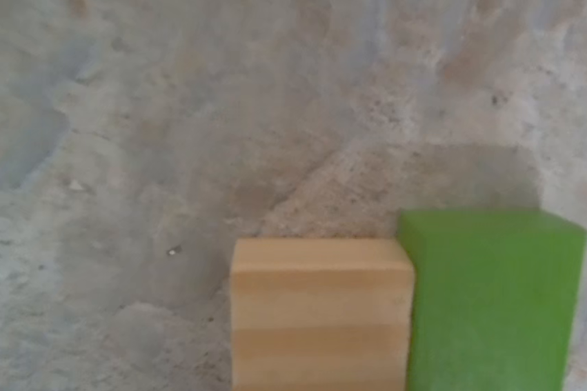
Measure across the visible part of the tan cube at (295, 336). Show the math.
True size ≈ 3.0 cm
Edges: (232, 336), (409, 336)
Size in the image = 409 - 232 = 177 px
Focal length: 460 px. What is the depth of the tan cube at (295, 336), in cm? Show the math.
Distance = focal length × true size / size in the image = 460 × 3.0 / 177 = 7.8 cm
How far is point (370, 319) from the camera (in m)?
0.078
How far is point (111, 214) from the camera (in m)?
0.082
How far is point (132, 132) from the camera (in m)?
0.079
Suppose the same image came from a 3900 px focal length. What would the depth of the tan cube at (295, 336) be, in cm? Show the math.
Distance = focal length × true size / size in the image = 3900 × 3.0 / 177 = 66.1 cm
